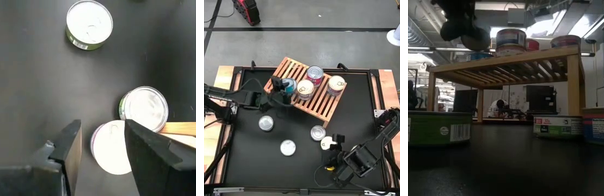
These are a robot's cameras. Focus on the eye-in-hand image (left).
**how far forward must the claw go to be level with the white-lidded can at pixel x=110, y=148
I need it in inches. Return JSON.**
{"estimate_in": 5.4}

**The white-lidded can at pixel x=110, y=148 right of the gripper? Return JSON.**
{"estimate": true}

